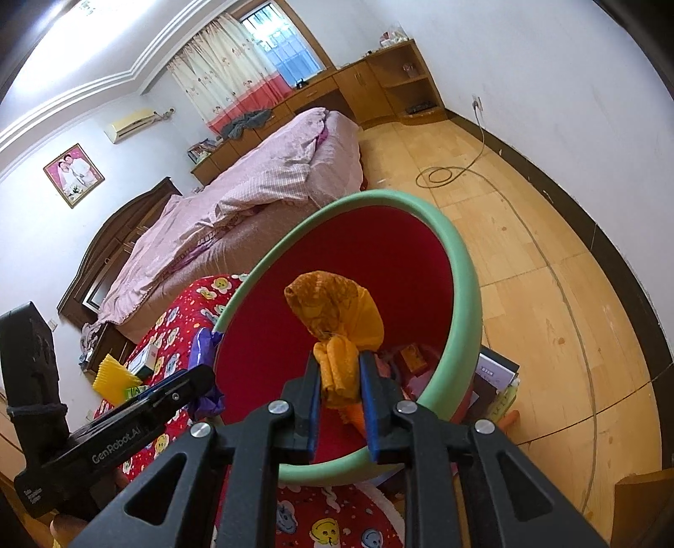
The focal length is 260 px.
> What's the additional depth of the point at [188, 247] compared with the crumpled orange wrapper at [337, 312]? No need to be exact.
~83 centimetres
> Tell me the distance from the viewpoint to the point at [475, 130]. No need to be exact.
~127 centimetres
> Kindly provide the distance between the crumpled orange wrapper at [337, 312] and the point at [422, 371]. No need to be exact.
~26 centimetres
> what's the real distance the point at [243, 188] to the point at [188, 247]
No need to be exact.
~41 centimetres
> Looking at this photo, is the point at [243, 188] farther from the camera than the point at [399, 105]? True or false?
false
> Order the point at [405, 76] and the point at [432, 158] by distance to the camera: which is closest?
the point at [432, 158]
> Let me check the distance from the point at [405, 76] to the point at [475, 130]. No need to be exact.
~106 centimetres
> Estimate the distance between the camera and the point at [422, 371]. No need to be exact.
~35 centimetres
